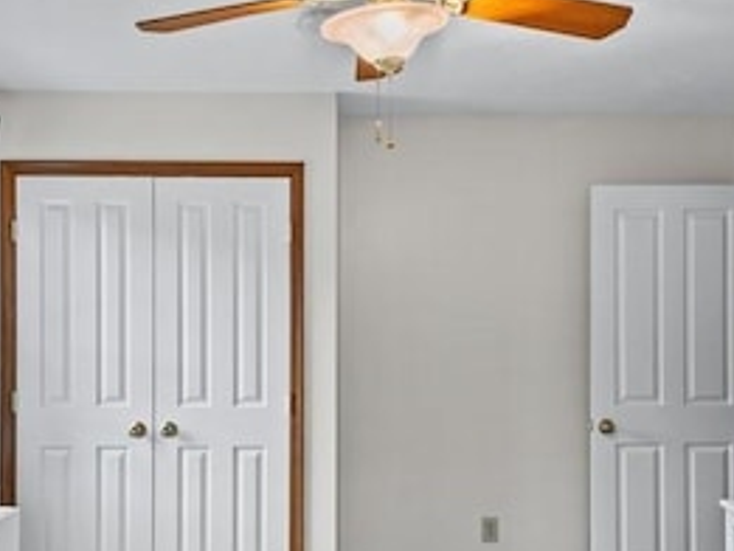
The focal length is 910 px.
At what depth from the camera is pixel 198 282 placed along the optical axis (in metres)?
3.72

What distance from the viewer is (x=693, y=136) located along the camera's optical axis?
4152mm

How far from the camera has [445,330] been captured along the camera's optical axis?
412 cm

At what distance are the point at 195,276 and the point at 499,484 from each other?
1.65 m

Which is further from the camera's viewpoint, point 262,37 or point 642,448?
point 642,448

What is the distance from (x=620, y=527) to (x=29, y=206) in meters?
2.81

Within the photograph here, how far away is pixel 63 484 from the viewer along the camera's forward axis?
3.70m

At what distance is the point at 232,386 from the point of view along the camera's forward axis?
12.1ft

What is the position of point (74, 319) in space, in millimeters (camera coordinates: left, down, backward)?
(1189, 182, -3716)

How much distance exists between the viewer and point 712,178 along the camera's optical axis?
163 inches

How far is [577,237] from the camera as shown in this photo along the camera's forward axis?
4127 millimetres

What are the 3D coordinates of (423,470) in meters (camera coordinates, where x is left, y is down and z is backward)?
(-0.26, 0.89, -4.09)

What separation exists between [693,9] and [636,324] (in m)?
1.59

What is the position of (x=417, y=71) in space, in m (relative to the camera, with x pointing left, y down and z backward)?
(-0.19, -0.75, -3.39)

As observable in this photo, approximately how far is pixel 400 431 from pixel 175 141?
1603 mm

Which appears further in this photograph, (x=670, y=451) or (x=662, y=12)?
(x=670, y=451)

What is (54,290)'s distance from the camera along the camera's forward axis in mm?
3722

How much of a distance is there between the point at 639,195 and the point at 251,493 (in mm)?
2066

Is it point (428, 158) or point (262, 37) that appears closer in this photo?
point (262, 37)

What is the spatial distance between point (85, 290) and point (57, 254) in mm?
187

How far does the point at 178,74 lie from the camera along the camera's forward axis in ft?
11.3
